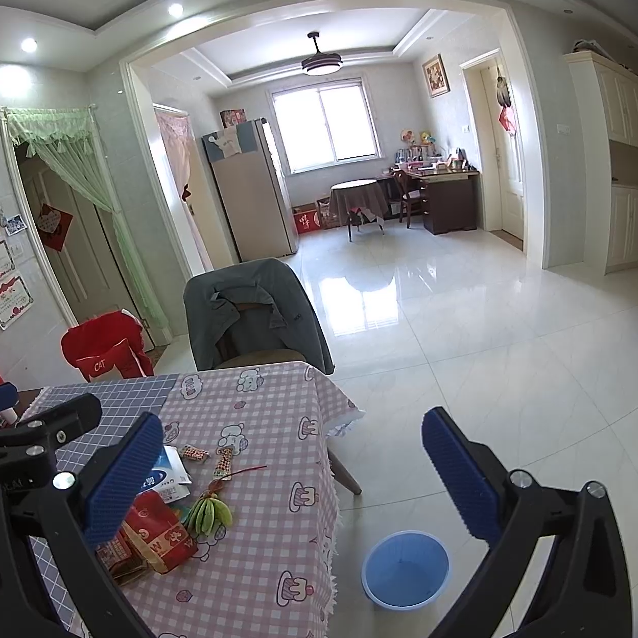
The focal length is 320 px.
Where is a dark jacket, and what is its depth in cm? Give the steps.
Location: (287, 322)
Edges: (188, 332), (315, 313)
Apparent size = sqrt((315 - 188)**2 + (332 - 313)**2) = 128 px
Actual size ~ 55.5 cm
Depth = focal length * actual size / apparent size = 320 * 55.5 / 128 = 138.8 cm
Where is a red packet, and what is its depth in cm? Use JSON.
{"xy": [154, 529], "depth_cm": 34.7}
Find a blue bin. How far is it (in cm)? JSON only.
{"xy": [406, 571], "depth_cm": 69.3}
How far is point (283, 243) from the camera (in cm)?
388.2
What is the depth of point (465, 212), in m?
3.260
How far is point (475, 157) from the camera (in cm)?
290.8
